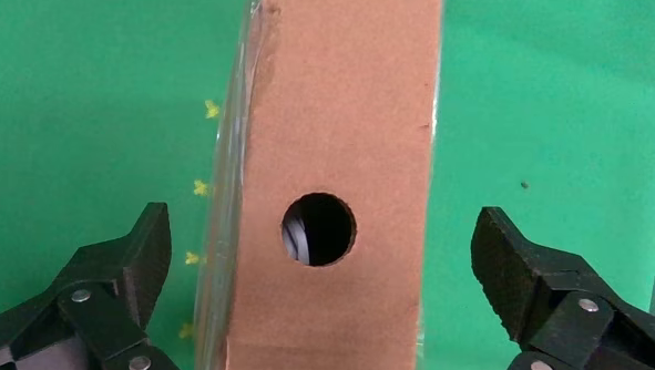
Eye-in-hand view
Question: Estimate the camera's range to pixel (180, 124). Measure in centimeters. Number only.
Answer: 36.6

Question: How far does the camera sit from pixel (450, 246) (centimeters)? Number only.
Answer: 40.0

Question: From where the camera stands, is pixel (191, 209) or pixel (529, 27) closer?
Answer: pixel (191, 209)

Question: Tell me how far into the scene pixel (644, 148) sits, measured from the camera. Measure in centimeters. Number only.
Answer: 44.0

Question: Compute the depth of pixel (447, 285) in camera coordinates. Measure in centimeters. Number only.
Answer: 39.7

